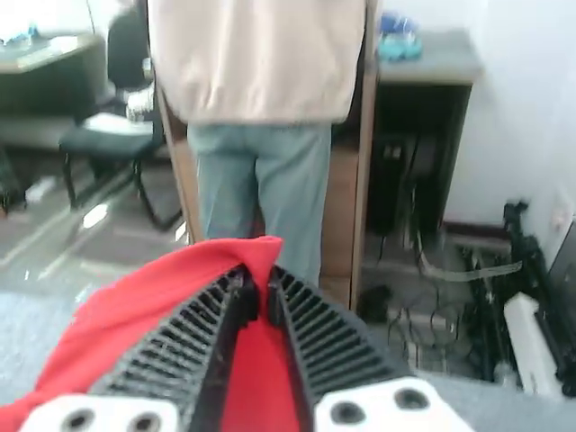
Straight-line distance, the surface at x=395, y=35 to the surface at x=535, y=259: 0.85 m.
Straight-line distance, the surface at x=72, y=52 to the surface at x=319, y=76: 1.61 m.
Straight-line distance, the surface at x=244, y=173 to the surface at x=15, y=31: 1.88 m.
